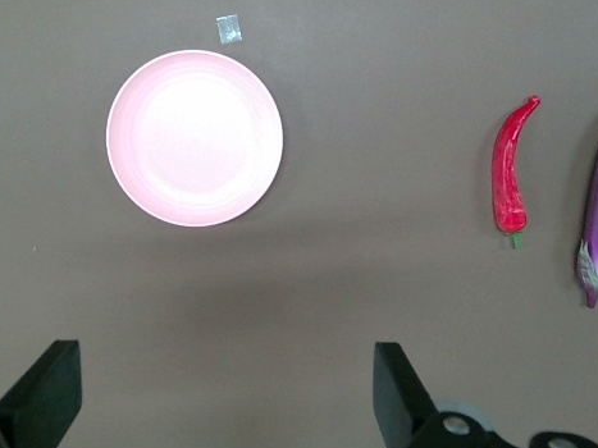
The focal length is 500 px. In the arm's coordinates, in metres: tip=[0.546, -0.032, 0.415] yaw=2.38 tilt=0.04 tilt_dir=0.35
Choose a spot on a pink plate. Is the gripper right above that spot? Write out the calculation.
Pink plate: pixel (195, 122)
Where the gripper would land: (258, 175)
Offset right in the picture ≈ -0.071 m
Offset up in the picture ≈ 0.061 m
Picture right, in the arm's axes = (cos(yaw), sin(yaw)) = (cos(2.38), sin(2.38)) = (-0.724, 0.690)
Picture up, in the arm's axes = (-sin(yaw), cos(yaw)) = (-0.690, -0.724)
Move = offset right · picture right + offset up · picture up = -0.071 · (-0.724, 0.690) + 0.061 · (-0.690, -0.724) = (0.009, -0.093) m
New position = tip + move = (0.546, -0.032) + (0.009, -0.093) = (0.555, -0.125) m
Distance to move = √(0.009² + (-0.093)²) = 0.093 m
Lined up (within 0.02 m)? 0.093 ≥ 0.02, so no
